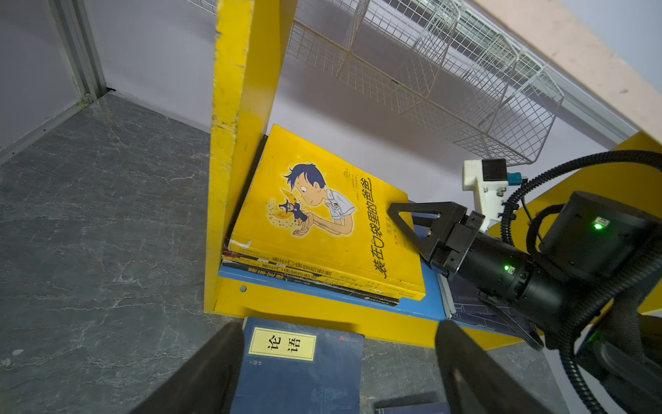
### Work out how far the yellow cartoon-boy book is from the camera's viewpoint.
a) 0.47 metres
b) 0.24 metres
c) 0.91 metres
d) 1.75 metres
b) 0.24 metres

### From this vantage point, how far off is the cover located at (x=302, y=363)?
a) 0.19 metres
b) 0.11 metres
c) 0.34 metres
c) 0.34 metres

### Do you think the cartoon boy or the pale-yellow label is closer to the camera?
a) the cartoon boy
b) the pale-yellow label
a) the cartoon boy

